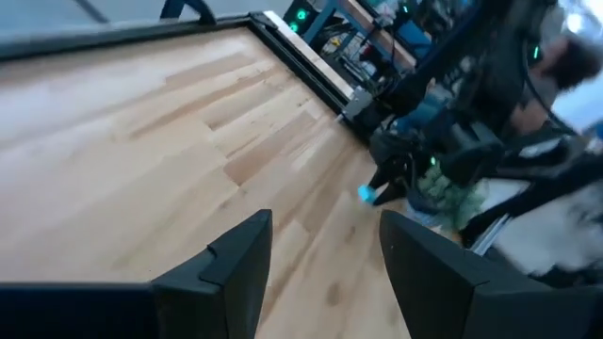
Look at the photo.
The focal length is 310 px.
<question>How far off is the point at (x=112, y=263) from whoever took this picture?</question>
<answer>28.7 centimeters</answer>
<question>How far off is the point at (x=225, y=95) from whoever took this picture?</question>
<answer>52.8 centimeters</answer>
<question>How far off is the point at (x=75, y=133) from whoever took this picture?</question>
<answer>33.6 centimeters</answer>
